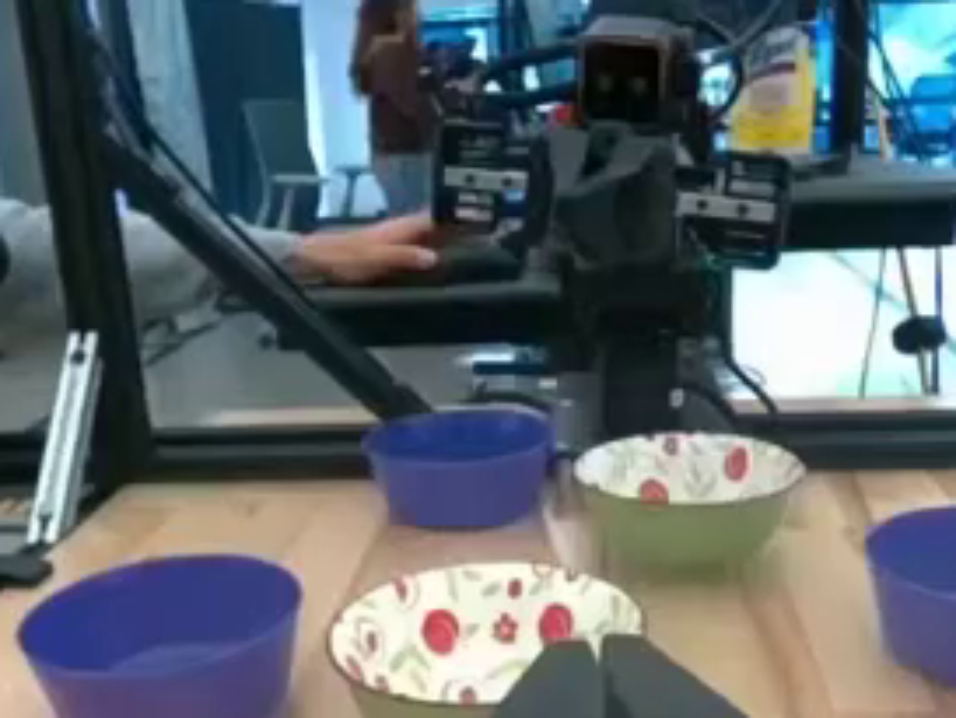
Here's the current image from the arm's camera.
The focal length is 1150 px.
how wide is the blue mini bowl located at x=456, y=460, more than 30cm? Yes or no?

no

Say the depth of the blue mini bowl located at x=456, y=460. (Unit: centimeters) Just the number.

73.3

